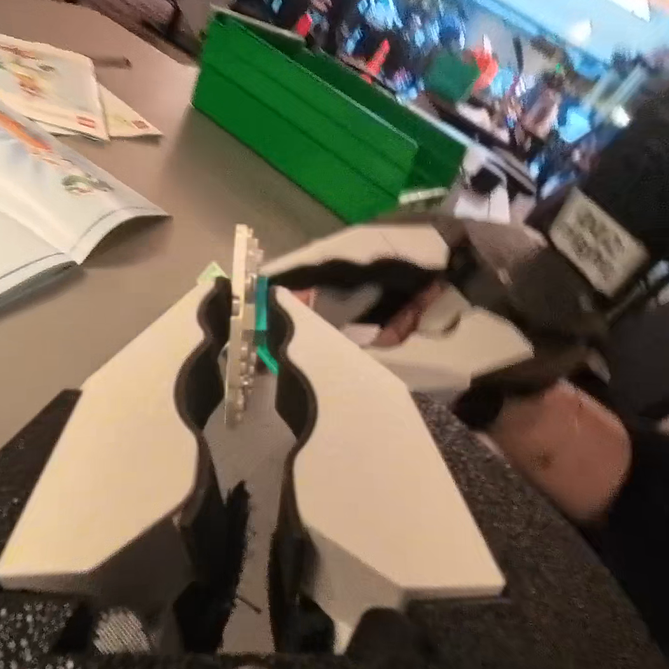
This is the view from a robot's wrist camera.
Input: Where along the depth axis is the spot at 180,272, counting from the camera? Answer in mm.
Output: 321mm
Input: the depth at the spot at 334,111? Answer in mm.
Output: 519mm
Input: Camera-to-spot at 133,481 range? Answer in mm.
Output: 72mm
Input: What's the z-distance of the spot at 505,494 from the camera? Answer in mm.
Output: 81mm
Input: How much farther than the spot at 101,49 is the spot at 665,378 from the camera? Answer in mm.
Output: 316mm
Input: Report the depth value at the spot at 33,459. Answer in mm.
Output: 73mm
